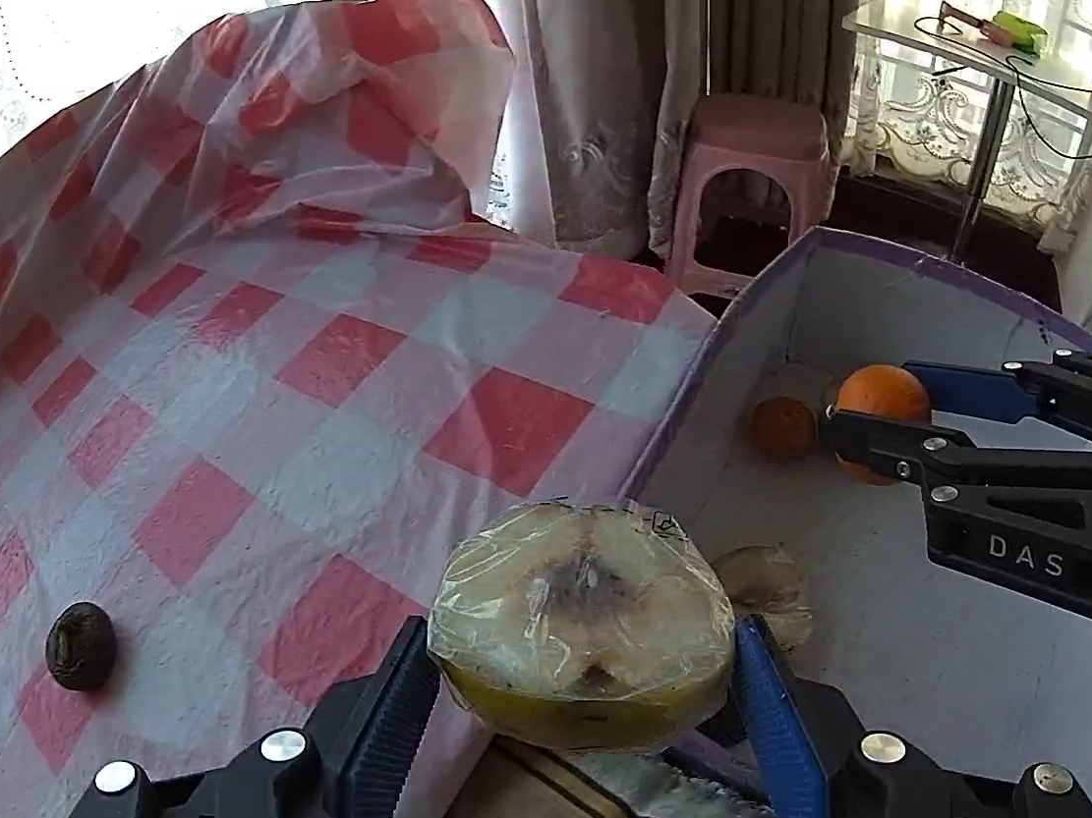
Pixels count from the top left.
nearer to lens (the red-and-white checked cloth / the dark wrinkly fruit at <84, 644>) ... The dark wrinkly fruit
the plastic bag at <581, 627> width (real) ... 5.8 cm
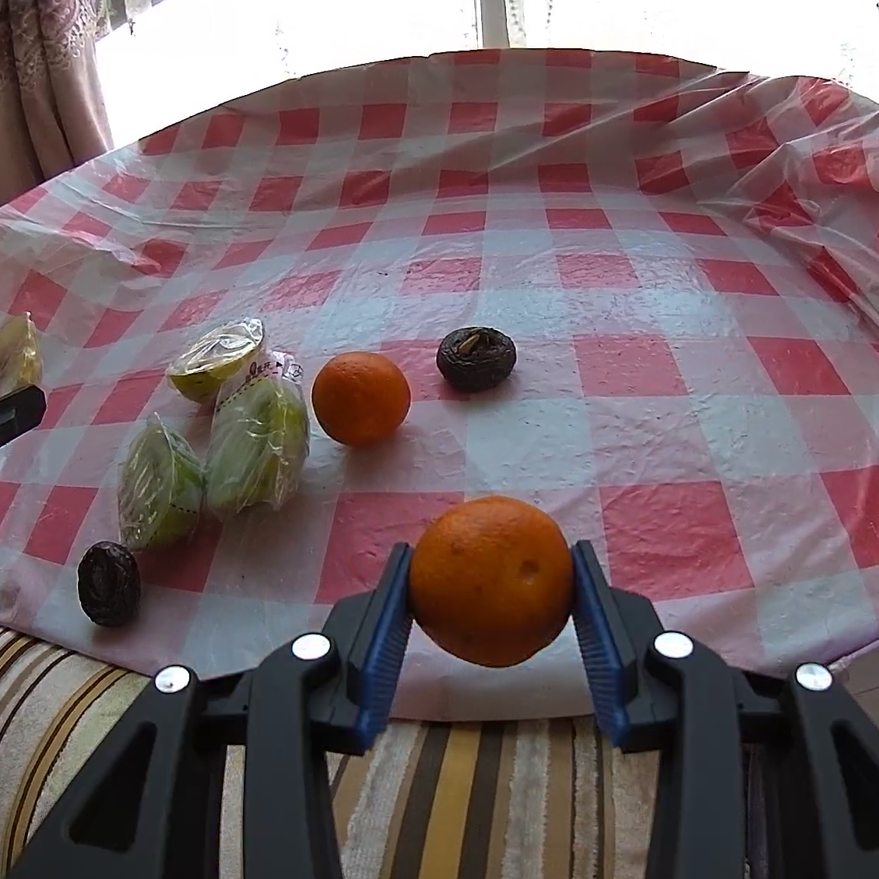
nearer to lens (the firm orange at <490, 567> / the dark fruit at <472, 356>) ... The firm orange
the dark fruit at <472, 356> width (real) ... 4.0 cm
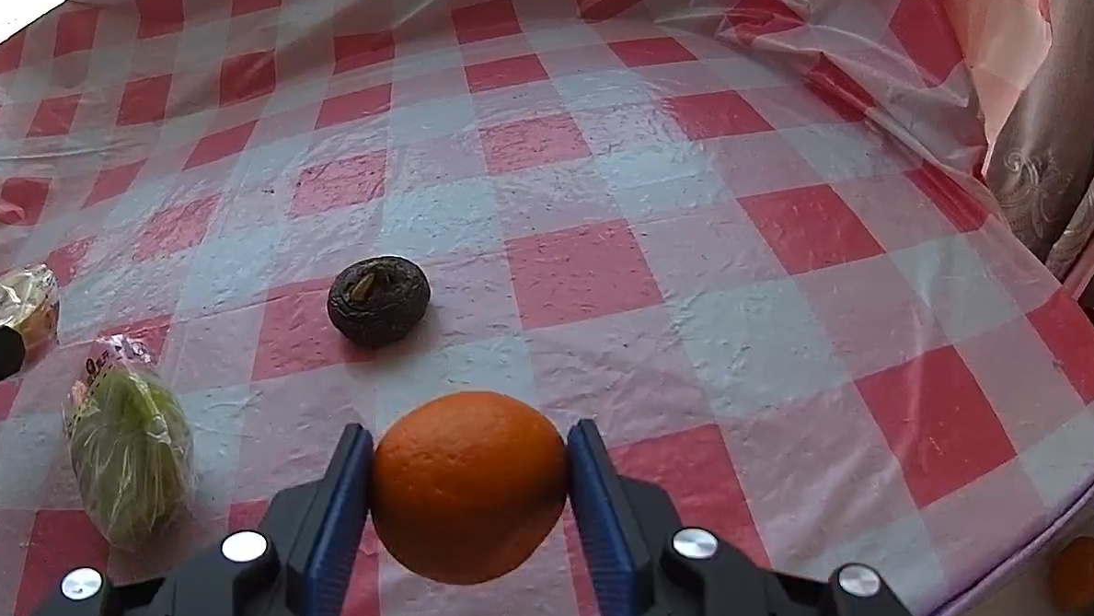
the orange at <466, 493> width (real) ... 3.9 cm
